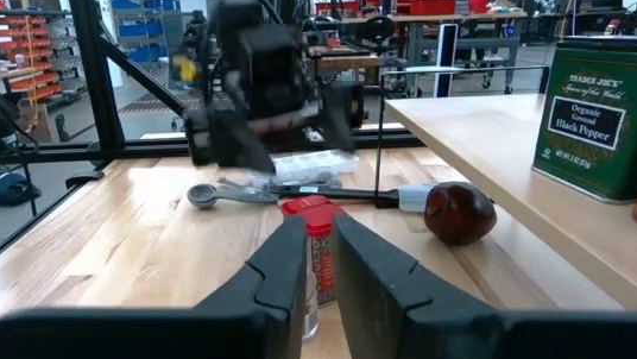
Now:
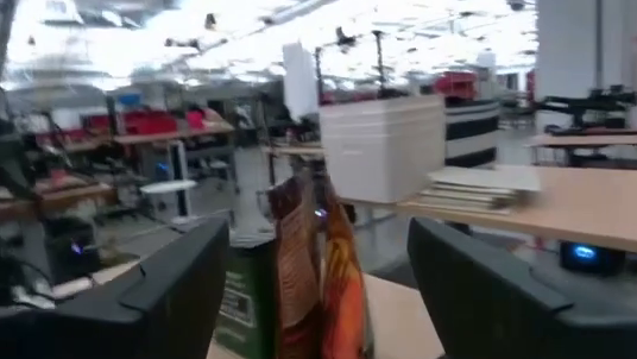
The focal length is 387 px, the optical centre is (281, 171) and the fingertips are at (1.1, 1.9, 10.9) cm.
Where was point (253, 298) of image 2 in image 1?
[633, 113]
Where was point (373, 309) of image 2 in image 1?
out of view
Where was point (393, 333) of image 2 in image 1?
out of view
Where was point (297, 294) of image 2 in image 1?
out of view
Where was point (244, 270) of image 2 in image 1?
[626, 75]
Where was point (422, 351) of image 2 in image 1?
out of view
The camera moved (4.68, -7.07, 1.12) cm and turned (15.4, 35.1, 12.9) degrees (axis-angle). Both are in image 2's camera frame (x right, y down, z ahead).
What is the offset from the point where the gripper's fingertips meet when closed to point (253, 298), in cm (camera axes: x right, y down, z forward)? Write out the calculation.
Match in image 1: (633, 113)
Lens distortion: small
Corrected for the turn = (633, 113) rotated by (-15.4, -35.1, -12.9) degrees = (323, 187)
Disparity in y = 187 − 298 = -111 px
Pixels from centre = 187 − 171 = 16 px
Depth = (focal length × move down − pixels from centre × move ahead) / disparity = (387 × (-7.07) − 16 × 1.12) / (-111) = (-2736.09 − 17.92) / (-111) = -2754.01 / (-111) = 24.8 cm
Right of the camera = (x − centre x) × depth / focal length = (253 − 281) × 24.8 / 387 = -1.8 cm
Down from the camera = (y − centre y) × depth / focal length = (298 − 171) × 24.8 / 387 = 8.1 cm
From the fingertips = (right, down, depth) − fingertips = (-1.8, 8.1, 24.8) − (1.1, 1.9, 10.9) = (-2.9, 6.2, 13.9) cm
Between the fingers? no
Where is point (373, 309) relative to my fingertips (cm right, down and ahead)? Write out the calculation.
Match in image 1: out of view, so can't triangulate
Depth by eye ≈ 30.7 cm
Right of the camera ≈ 7.4 cm
Down from the camera ≈ 11.1 cm
From the fingertips = (right, down, depth) − fingertips = (7.4, 11.1, 30.7) − (1.1, 1.9, 10.9) = (6.3, 9.2, 19.8) cm
Between the fingers? no
